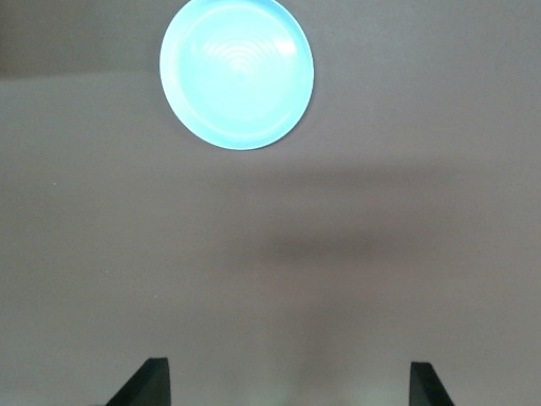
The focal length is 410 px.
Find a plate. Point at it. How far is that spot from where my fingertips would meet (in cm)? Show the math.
Where the fingertips would meet: pixel (293, 371), depth ≈ 16.4 cm
Plate: pixel (237, 61), depth ≈ 50.2 cm
Forward = object depth − fingertip depth = 50.2 − 16.4 = 33.8 cm
Right of the fingertips ≈ -9.2 cm
Down from the fingertips ≈ -25.8 cm
Distance = √(forward² + right² + down²) = √(33.8² + (-9.2)² + (-25.8)²) = 43.5 cm
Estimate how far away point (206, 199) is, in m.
0.562
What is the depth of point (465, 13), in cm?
49.2
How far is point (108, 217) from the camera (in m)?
0.568
